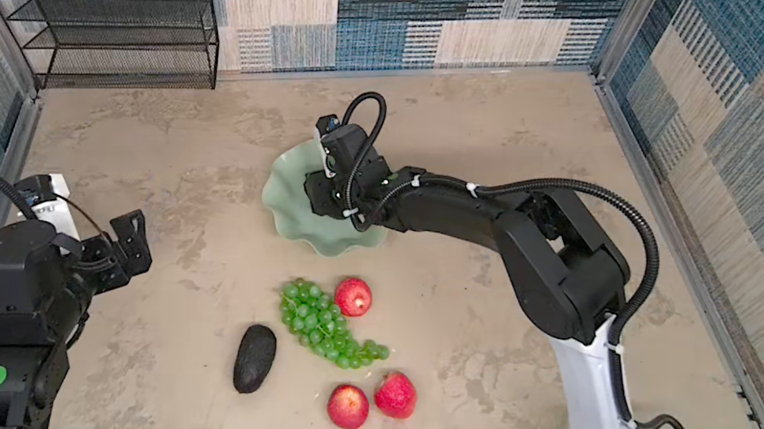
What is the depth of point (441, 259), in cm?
97.4
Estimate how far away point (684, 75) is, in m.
1.02
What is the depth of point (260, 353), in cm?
83.1
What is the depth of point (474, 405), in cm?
82.9
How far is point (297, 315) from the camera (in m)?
0.86
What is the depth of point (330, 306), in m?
0.88
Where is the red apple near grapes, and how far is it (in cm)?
(353, 296), 88.0 cm
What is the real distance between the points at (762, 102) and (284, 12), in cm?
77.8
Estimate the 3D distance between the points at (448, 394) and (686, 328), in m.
0.39
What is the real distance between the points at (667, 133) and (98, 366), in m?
1.03
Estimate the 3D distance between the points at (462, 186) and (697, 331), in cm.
53.6
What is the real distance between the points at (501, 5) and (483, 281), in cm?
53.9
